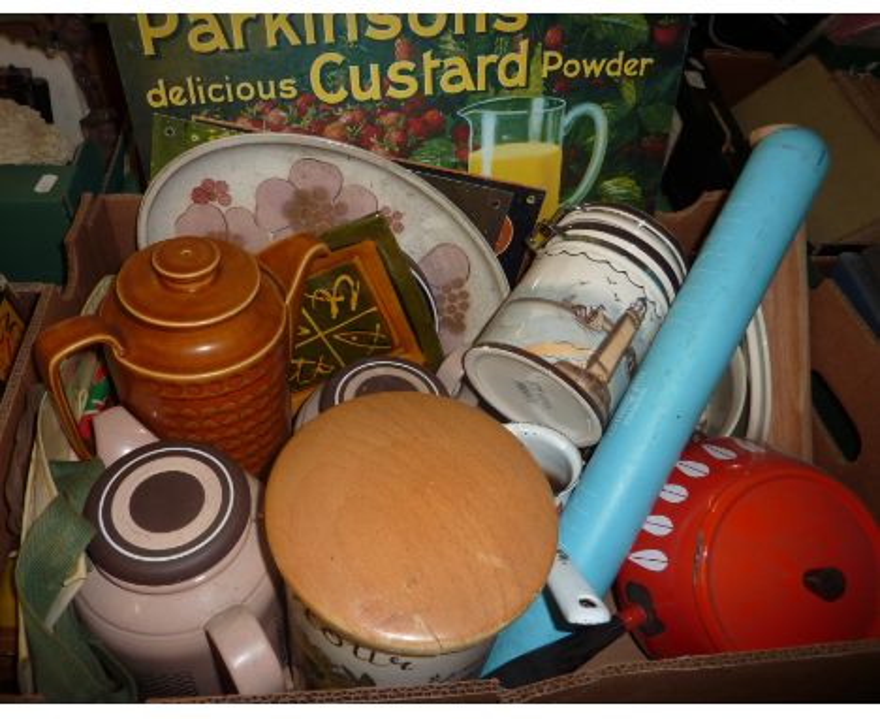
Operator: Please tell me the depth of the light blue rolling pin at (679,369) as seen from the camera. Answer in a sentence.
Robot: The camera's distance to the light blue rolling pin at (679,369) comes out to 66.6cm.
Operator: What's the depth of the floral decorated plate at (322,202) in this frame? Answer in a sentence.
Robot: In this image, the depth of the floral decorated plate at (322,202) is roughly 75.0cm.
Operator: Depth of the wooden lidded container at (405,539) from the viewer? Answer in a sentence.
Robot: The wooden lidded container at (405,539) is at a depth of 49.5cm.
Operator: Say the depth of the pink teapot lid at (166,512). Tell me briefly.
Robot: The pink teapot lid at (166,512) sits 56.4cm from the camera.
